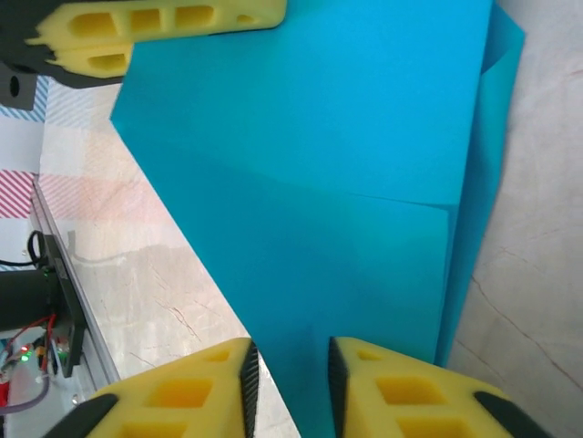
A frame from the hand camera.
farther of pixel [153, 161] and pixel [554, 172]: Pixel [153, 161]
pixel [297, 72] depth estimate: 10 centimetres
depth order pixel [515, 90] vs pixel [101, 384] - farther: Pixel [101, 384]
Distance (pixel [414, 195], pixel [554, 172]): 3 centimetres
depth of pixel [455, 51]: 8 centimetres
